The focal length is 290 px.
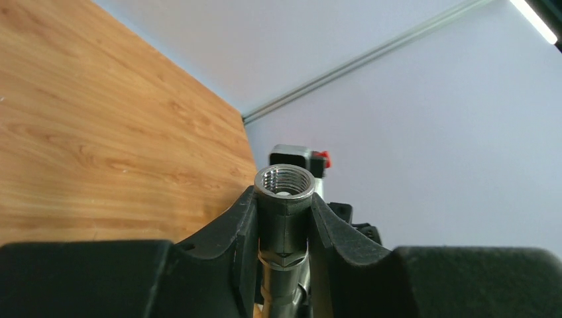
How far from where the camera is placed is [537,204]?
2.389 ft

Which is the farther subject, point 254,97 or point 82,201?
point 254,97

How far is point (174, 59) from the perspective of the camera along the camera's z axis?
2.411 ft

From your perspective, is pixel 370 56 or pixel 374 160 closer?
pixel 374 160

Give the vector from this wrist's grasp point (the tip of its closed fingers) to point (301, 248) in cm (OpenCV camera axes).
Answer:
(0.8, 2.2, -1.6)

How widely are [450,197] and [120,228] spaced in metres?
0.806

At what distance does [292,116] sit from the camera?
1.043m

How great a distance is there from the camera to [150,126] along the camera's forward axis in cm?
54.2

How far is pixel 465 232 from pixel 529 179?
0.216m

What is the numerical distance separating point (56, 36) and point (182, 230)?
0.359 m

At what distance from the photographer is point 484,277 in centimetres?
3.2

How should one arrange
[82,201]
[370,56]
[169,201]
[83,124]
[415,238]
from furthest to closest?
1. [370,56]
2. [415,238]
3. [169,201]
4. [83,124]
5. [82,201]

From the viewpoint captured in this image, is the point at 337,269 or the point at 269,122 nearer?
the point at 337,269

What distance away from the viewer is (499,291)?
31mm

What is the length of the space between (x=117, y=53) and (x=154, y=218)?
33.2 cm

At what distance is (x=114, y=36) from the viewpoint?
55.3cm

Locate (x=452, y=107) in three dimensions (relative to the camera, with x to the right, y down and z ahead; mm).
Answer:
(501, -163, 855)

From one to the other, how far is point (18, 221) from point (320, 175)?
0.314 meters

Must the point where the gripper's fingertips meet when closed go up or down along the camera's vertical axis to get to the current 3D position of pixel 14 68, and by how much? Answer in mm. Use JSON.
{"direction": "up", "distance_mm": 134}

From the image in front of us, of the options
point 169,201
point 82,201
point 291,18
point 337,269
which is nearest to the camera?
point 337,269

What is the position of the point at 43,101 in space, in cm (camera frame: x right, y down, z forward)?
(-31.4, -7.9, 36.6)

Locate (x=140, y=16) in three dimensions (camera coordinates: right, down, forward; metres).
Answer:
(-0.313, -0.312, 0.607)

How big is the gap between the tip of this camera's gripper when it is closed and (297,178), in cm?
2.0

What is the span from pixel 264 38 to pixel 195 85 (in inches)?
9.10

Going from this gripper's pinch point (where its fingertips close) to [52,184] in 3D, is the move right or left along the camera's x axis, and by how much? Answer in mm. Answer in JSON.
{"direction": "left", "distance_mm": 275}

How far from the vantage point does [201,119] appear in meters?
0.742

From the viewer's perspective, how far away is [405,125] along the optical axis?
0.893m
